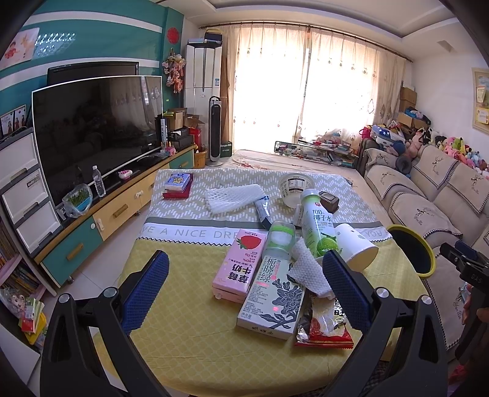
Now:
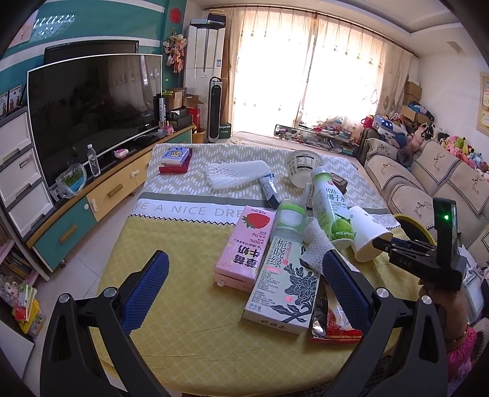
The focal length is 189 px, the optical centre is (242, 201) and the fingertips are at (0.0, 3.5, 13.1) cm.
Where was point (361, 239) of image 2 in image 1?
[346, 255]
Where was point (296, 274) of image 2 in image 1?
[283, 288]
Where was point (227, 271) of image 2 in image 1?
[223, 286]
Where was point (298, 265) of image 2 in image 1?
[285, 280]
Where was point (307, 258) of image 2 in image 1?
[293, 274]
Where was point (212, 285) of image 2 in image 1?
[211, 298]
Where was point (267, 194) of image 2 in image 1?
[261, 217]
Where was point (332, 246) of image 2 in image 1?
[316, 262]
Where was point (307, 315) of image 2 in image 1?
[291, 323]
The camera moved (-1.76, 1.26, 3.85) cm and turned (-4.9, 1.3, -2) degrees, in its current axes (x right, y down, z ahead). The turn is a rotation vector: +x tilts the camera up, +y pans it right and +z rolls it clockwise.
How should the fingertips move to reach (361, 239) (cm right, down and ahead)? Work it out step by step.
In image 1: (346, 255)
Lens distortion: too large to triangulate
Depth ≈ 24.2 cm
Right of the camera ≈ 18.0 cm
Down from the camera ≈ 5.9 cm
Offset = (right, down, depth) - fingertips = (18.0, 5.9, 24.2) - (0.0, 3.5, 13.1) = (18.0, 2.4, 11.1) cm
Would the fingertips close on that exact spot? no
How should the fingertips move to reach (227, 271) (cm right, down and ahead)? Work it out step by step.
In image 1: (223, 286)
Lens distortion: too large to triangulate
Depth ≈ 19.7 cm
Right of the camera ≈ -1.7 cm
Down from the camera ≈ 7.8 cm
Offset = (right, down, depth) - fingertips = (-1.7, 7.8, 19.7) - (0.0, 3.5, 13.1) = (-1.7, 4.3, 6.6) cm
Would the fingertips close on that exact spot? no
